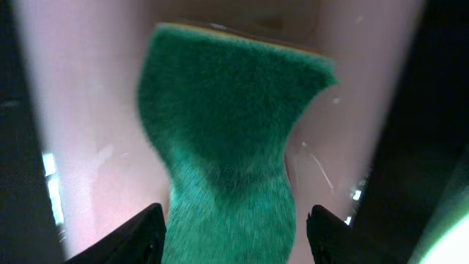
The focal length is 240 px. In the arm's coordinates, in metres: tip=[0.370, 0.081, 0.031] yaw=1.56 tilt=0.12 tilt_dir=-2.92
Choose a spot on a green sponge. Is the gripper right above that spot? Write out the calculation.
Green sponge: pixel (242, 216)
Going straight down, the gripper lands at: (235, 203)
Offset right in the image ≈ 0.003 m
Offset up in the image ≈ -0.006 m
Image right, in the arm's axes = (cos(yaw), sin(yaw)) = (cos(1.56), sin(1.56)) = (0.011, 1.000)
Image up, in the arm's axes = (-sin(yaw), cos(yaw)) = (-1.000, 0.011)
Move = offset right · image right + offset up · image up = 0.003 · (0.011, 1.000) + (-0.006) · (-1.000, 0.011) = (0.006, 0.003) m
Goal = tip + move = (0.370, 0.081) + (0.006, 0.003) = (0.376, 0.084) m
Length of the move = √(0.006² + 0.003²) = 0.007 m
Lined up (within 0.02 m)? 0.007 < 0.02, so yes
